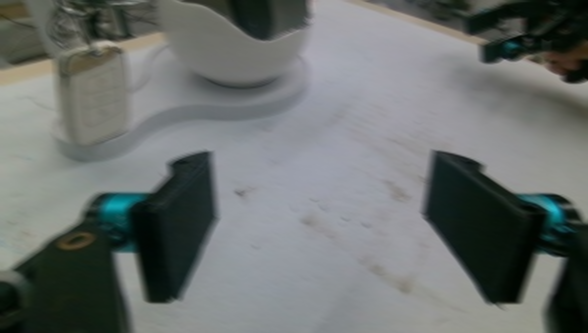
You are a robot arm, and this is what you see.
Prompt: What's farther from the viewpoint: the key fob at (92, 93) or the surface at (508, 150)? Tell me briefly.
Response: The surface at (508, 150) lies farther out.

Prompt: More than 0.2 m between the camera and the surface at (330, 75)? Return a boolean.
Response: true

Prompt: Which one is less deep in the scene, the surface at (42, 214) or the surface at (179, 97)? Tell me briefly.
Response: That's the surface at (42, 214).

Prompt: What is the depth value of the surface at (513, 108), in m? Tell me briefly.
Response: The surface at (513, 108) sits about 0.347 m away.

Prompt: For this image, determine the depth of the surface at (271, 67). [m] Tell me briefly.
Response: Looks like 0.257 m.

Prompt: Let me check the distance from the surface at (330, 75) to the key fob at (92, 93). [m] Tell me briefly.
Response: About 0.242 m apart.

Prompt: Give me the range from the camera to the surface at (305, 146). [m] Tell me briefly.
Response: Roughly 0.254 m from the viewpoint.

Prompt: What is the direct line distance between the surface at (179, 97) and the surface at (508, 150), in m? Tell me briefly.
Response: They're about 0.308 m apart.

